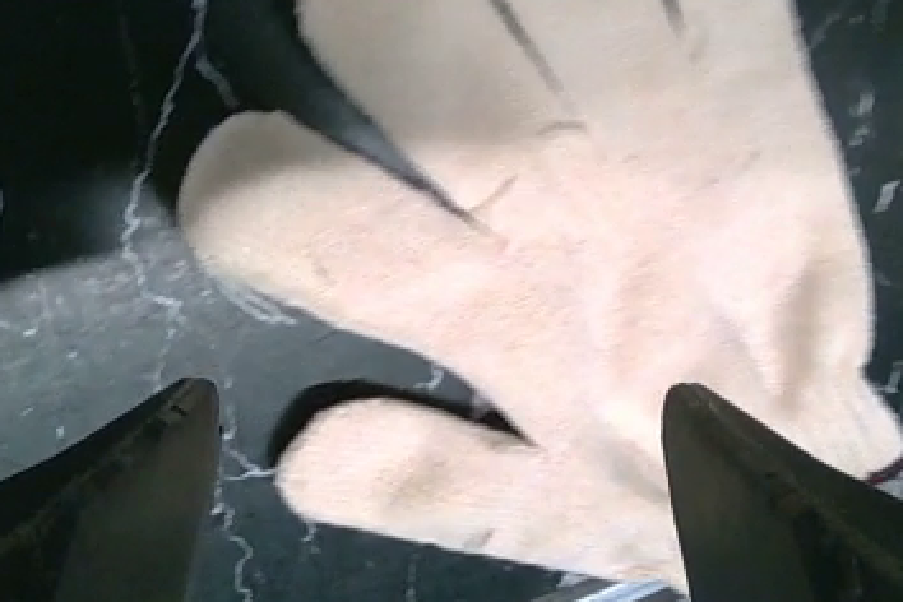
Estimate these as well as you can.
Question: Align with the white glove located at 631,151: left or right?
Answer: right

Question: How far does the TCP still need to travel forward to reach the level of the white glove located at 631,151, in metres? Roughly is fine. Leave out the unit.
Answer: 0.07

